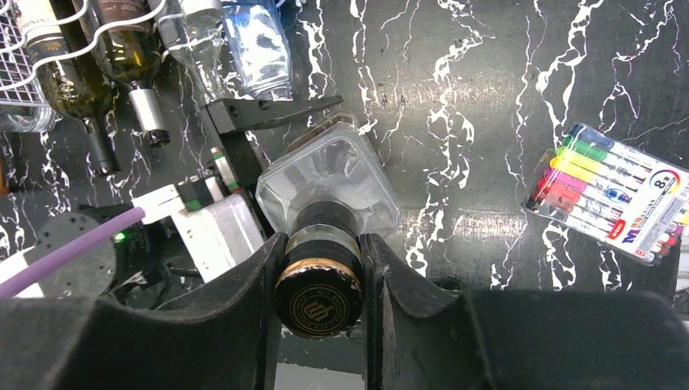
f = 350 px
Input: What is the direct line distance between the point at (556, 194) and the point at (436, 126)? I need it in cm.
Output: 14.9 cm.
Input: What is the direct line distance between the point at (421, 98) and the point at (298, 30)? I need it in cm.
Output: 17.2 cm.
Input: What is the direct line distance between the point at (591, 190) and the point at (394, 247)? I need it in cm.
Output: 22.2 cm.
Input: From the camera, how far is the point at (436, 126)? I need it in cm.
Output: 40.7 cm.
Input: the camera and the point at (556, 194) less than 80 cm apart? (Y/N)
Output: Y.
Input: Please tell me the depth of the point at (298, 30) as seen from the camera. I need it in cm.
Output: 42.9 cm.
